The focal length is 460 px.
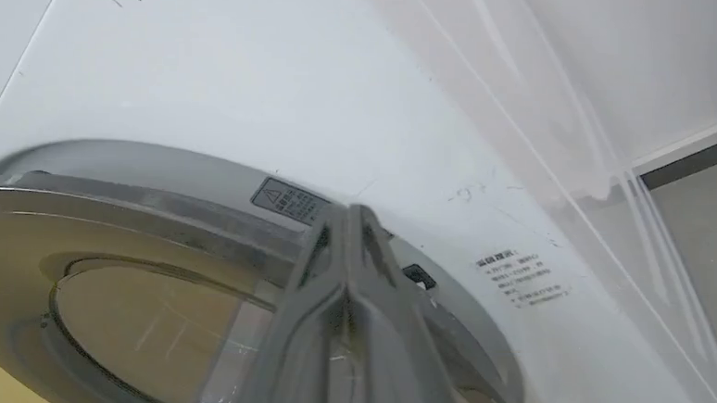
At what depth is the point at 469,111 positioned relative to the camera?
19.2 cm

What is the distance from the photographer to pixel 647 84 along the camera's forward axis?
0.66 meters

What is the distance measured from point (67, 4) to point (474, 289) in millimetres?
245

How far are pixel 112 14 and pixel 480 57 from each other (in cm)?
18.0

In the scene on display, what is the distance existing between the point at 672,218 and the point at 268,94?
75.5 centimetres

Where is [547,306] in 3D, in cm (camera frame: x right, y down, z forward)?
(10.3, 5.7, 25.5)

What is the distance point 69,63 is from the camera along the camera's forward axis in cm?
21.1

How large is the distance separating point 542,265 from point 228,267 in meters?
0.15

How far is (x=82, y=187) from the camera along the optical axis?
0.20 meters

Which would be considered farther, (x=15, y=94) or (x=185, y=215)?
(x=15, y=94)

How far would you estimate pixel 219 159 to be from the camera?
0.23 m

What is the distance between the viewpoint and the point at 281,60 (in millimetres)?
186

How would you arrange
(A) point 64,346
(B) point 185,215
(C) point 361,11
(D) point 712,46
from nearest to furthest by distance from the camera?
1. (C) point 361,11
2. (B) point 185,215
3. (A) point 64,346
4. (D) point 712,46

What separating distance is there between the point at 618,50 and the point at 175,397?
2.347 ft

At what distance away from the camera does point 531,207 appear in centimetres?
21.1

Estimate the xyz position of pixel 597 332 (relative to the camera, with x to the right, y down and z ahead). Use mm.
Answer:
(135, 74, 263)

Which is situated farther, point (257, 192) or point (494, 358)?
point (494, 358)

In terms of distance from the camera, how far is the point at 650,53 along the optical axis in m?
0.63

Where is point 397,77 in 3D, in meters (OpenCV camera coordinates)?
(0.015, -0.049, 0.180)

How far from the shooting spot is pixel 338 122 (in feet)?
0.66

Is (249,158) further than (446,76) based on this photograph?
Yes

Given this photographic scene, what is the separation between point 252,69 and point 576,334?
231 mm

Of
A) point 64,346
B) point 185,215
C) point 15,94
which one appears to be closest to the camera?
point 185,215
